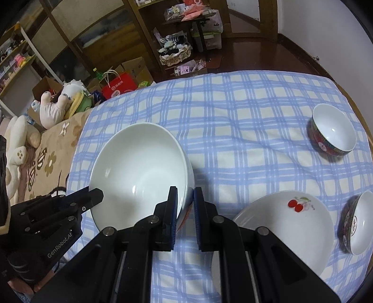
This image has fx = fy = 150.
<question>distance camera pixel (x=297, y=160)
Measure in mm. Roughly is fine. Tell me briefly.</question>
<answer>That's 195 mm.</answer>
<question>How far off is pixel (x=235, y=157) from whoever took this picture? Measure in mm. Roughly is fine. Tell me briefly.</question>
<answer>The camera is 231 mm from pixel (x=235, y=157).</answer>
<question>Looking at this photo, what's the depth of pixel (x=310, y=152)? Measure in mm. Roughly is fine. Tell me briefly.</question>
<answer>Close to 190 mm.</answer>
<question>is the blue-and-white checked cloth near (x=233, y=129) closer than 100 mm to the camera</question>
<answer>no</answer>
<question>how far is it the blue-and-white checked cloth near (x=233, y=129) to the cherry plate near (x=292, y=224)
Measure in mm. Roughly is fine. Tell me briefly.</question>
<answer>192 mm</answer>
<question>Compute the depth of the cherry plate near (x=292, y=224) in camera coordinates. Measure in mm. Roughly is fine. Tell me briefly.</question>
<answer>151 mm or so.</answer>
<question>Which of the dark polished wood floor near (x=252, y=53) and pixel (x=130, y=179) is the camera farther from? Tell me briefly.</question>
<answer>The dark polished wood floor near (x=252, y=53) is further away.</answer>
